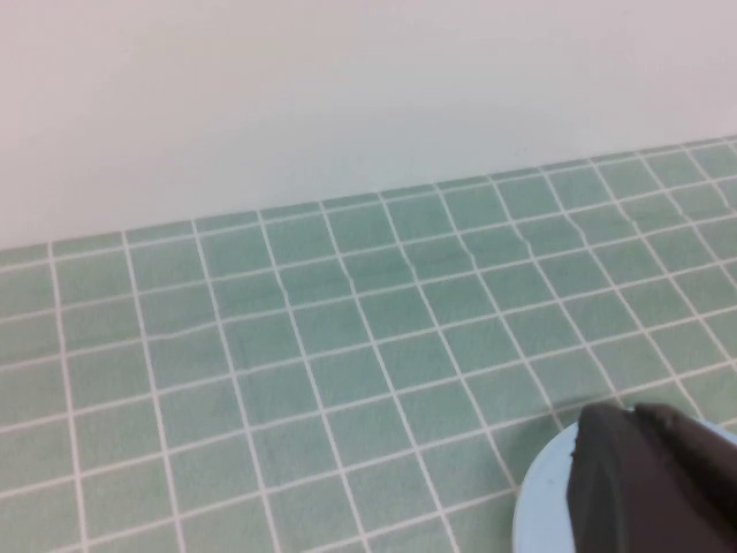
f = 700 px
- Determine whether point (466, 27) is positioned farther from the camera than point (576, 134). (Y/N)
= N.
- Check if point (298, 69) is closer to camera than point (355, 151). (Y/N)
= Y.
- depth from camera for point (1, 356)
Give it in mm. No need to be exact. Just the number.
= 491
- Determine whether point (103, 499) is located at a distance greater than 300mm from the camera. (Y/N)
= Y.
